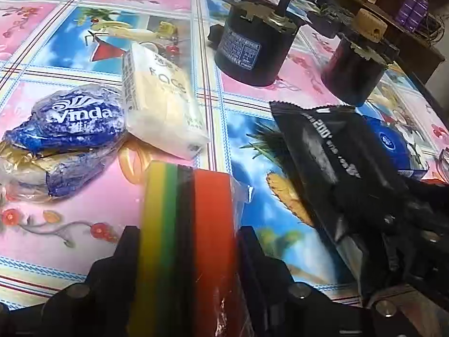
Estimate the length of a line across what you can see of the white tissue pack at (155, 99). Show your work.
Actual size ≈ 5.2 cm
Endpoints: (123, 82), (205, 127)
Apparent size = √((205 − 123)² + (127 − 82)²) = 94 px
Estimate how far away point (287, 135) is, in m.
0.168
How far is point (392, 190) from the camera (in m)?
0.117
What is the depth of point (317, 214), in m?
0.154
